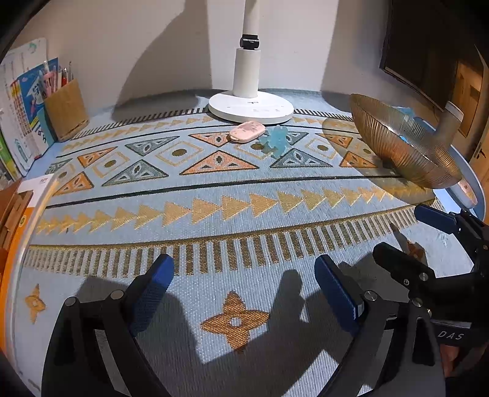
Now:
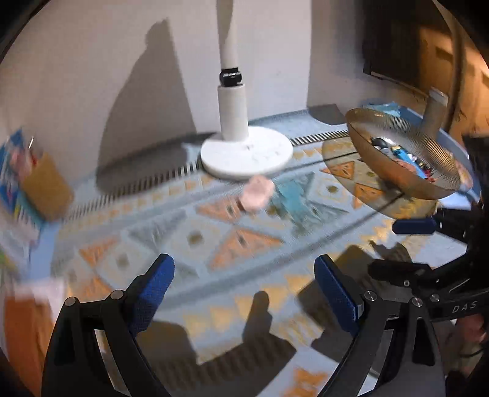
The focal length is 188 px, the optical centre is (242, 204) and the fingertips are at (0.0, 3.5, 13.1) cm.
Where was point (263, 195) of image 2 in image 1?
[252, 133]
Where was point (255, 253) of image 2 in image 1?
[227, 169]
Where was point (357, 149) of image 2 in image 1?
[359, 129]
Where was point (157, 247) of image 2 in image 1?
[146, 156]
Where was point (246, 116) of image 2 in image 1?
[257, 77]
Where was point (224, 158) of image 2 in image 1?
[228, 104]
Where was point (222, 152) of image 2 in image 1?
[228, 100]
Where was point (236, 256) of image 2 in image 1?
[208, 168]
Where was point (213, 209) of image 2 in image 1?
[204, 137]
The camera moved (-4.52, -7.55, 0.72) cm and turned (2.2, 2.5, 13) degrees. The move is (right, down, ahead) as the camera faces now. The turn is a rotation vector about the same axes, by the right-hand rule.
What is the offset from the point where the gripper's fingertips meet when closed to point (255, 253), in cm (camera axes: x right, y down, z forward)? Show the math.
In image 1: (227, 169)
Lens distortion: small
Corrected for the turn = (227, 169) rotated by (-2.2, -2.5, -13) degrees = (212, 181)
Parallax in y = 181 - 253 = -72 px
Pixels from centre = 181 - 204 = -23 px
Depth = (focal length * move down - pixels from centre * move ahead) / parallax = (188 * (-7.55) - (-23) * 0.72) / (-72) = (-1419.4 - (-16.56)) / (-72) = -1402.84 / (-72) = 19.5 cm
Right of the camera ~ 1.4 cm
Down from the camera ~ 5.2 cm
Offset = (right, down, depth) - fingertips = (1.4, 5.2, 19.5) - (0.0, 3.5, 13.1) = (1.4, 1.7, 6.4) cm
Is that point where the fingertips would close? no
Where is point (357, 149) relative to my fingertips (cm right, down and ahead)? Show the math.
In image 1: (359, 129)
Lens distortion: too large to triangulate
Depth by eye ~ 25.3 cm
Right of the camera ~ 18.5 cm
Down from the camera ~ -8.8 cm
Offset = (right, down, depth) - fingertips = (18.5, -8.8, 25.3) - (0.0, 3.5, 13.1) = (18.5, -12.3, 12.2) cm
Is that point where the fingertips would close? no
